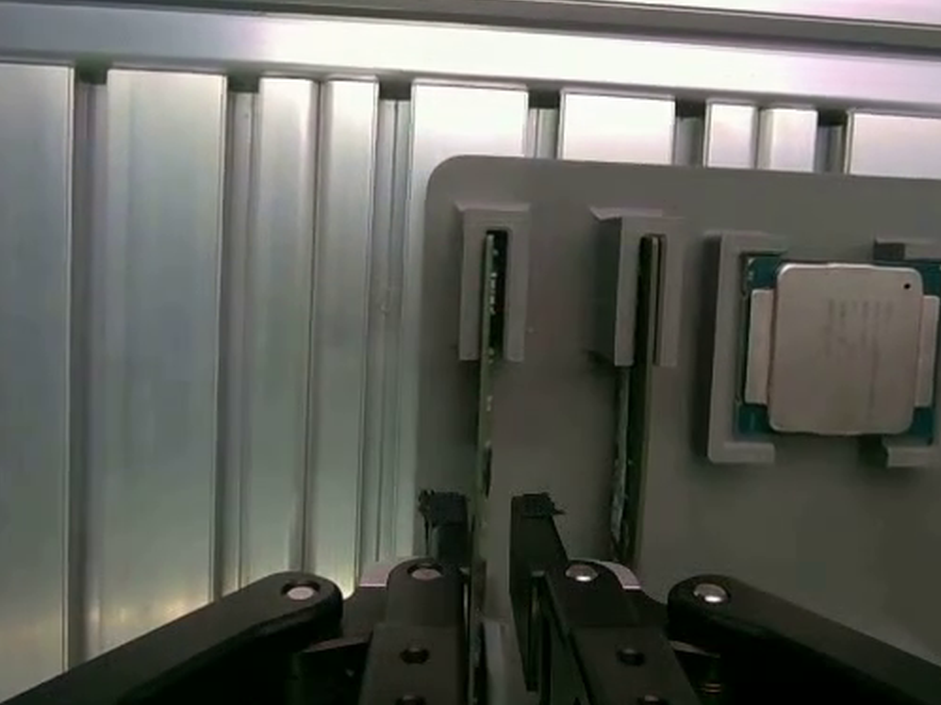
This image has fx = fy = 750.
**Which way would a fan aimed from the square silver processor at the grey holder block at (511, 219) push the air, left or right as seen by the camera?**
Left

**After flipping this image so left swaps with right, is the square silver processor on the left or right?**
Left

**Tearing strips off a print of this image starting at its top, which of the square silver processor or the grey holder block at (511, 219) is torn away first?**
The grey holder block

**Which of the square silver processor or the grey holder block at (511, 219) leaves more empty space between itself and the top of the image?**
The square silver processor

